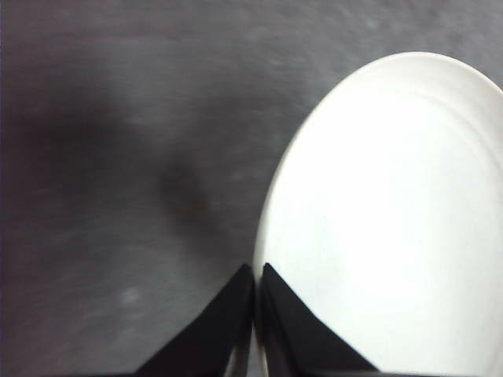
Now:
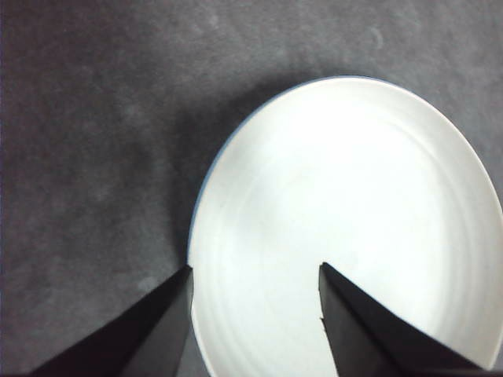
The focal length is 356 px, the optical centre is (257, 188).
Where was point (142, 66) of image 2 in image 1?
[284, 117]
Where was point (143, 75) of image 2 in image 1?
[284, 122]
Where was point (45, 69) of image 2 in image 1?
[241, 109]
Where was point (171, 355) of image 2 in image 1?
on the gripper
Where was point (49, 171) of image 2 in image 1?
[237, 158]
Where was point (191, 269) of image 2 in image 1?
on the gripper
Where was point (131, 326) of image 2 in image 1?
on the gripper
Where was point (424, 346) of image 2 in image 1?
on the gripper
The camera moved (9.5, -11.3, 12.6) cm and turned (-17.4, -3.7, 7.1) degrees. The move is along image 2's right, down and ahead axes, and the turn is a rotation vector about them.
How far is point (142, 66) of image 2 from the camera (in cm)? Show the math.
Same point in image 1: (284, 117)
Lens distortion: small
Without the rotation = (284, 117) rotated by (17.4, 3.7, -7.1) degrees = (295, -12)
Shift in x = 295 - 142 = 153 px
Pixels from centre = 295 - 257 = 38 px
Depth = (focal length · move right - pixels from centre · move ahead) / shift = (356 · 9.5 - 38 · 12.6) / 153 = (3382 - 478.8) / 153 = 2903.2 / 153 = 19.0 cm
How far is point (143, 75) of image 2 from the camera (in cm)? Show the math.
Same point in image 1: (284, 122)
Lens distortion: small
Without the rotation = (284, 122) rotated by (17.4, 3.7, -7.1) degrees = (295, -6)
Shift in x = 295 - 143 = 152 px
Pixels from centre = 295 - 257 = 38 px
Depth = (focal length · move right - pixels from centre · move ahead) / shift = (356 · 9.5 - 38 · 12.6) / 152 = (3382 - 478.8) / 152 = 2903.2 / 152 = 19.1 cm
